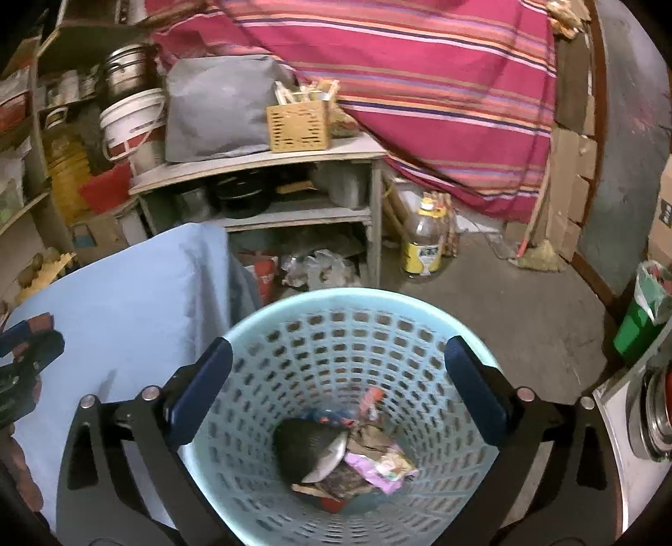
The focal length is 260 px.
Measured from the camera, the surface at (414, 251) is 94 cm away.
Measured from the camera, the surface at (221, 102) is 57 cm away.
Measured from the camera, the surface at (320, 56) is 69 cm away.
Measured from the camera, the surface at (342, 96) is 78 cm away.
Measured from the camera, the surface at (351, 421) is 29 cm away.
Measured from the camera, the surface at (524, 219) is 112 cm away.
